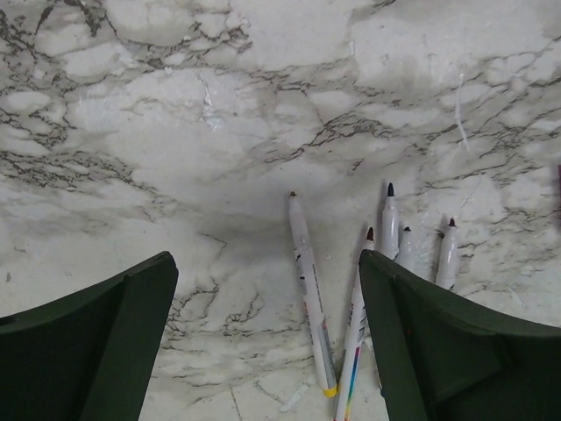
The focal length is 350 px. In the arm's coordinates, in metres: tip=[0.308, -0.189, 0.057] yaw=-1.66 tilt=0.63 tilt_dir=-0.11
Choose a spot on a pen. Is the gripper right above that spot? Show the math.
Pen: at (302, 247)
Spot straight below the gripper: (269, 230)
Gap right in the picture ≈ 0.018 m
Gap up in the picture ≈ -0.010 m
Picture right, in the arm's axes = (cos(yaw), sin(yaw)) = (cos(-1.66), sin(-1.66)) = (-0.089, -0.996)
Picture up, in the arm's axes = (-sin(yaw), cos(yaw)) = (0.996, -0.089)
Move = gap right × picture right + gap up × picture up = 0.018 × (-0.089, -0.996) + (-0.010) × (0.996, -0.089) = (-0.012, -0.017) m
Target = tip + move = (0.308, -0.189) + (-0.012, -0.017) = (0.296, -0.206) m
Distance to move = √((-0.012)² + (-0.017)²) = 0.021 m
Lined up (within 0.02 m)? 0.021 ≥ 0.02, so no
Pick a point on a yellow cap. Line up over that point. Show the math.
Yellow cap: at (330, 392)
Spot straight below the gripper: (269, 230)
Gap right in the picture ≈ 0.036 m
Gap up in the picture ≈ -0.105 m
Picture right, in the arm's axes = (cos(yaw), sin(yaw)) = (cos(-1.66), sin(-1.66)) = (-0.089, -0.996)
Picture up, in the arm's axes = (-sin(yaw), cos(yaw)) = (0.996, -0.089)
Move = gap right × picture right + gap up × picture up = 0.036 × (-0.089, -0.996) + (-0.105) × (0.996, -0.089) = (-0.108, -0.027) m
Target = tip + move = (0.308, -0.189) + (-0.108, -0.027) = (0.200, -0.216) m
Distance to move = √((-0.108)² + (-0.027)²) = 0.111 m
Lined up before moving (within 0.02 m)? 0.111 ≥ 0.02, so no
